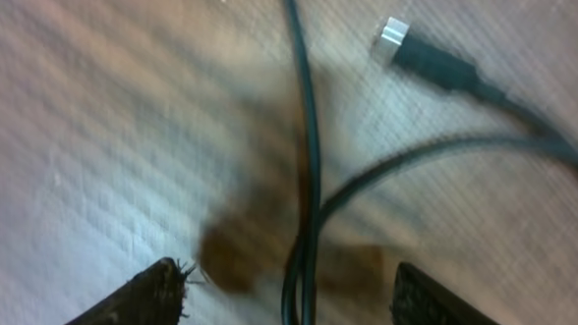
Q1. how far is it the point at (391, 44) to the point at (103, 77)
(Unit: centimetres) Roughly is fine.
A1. About 9 centimetres

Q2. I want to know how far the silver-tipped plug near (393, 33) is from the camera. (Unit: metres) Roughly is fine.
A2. About 0.10 metres

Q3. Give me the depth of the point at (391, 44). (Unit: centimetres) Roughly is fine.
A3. About 10 centimetres

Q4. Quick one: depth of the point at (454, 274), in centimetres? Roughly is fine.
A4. About 11 centimetres

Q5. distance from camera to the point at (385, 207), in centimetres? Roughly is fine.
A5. About 11 centimetres

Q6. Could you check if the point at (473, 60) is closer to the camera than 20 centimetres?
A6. Yes

